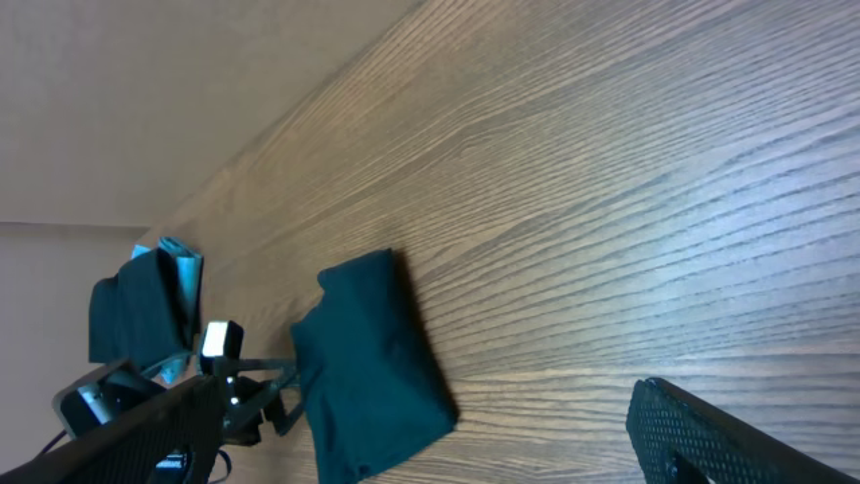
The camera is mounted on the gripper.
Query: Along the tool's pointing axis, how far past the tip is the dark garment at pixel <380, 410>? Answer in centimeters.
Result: The dark garment at pixel <380, 410> is 22.6 centimeters ahead.
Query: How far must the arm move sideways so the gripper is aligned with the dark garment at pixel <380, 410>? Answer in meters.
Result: Roughly 0.043 meters left for the dark garment at pixel <380, 410>.
